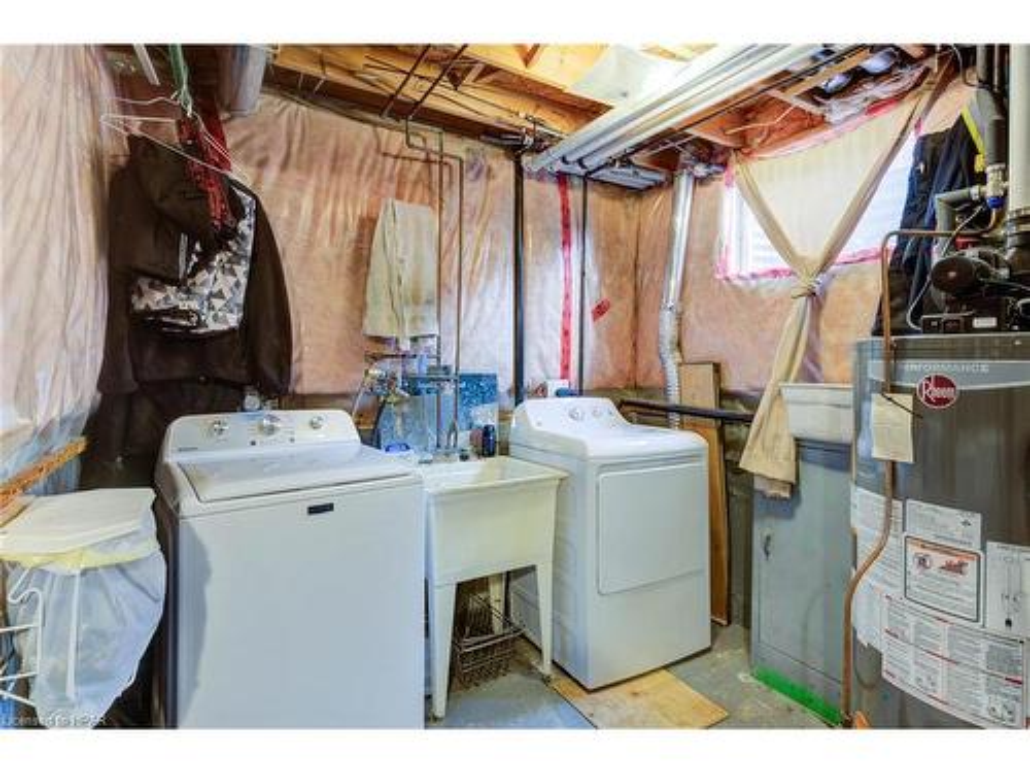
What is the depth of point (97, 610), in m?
0.933
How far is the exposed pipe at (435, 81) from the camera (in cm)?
223.8
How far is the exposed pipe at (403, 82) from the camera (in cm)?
228.7
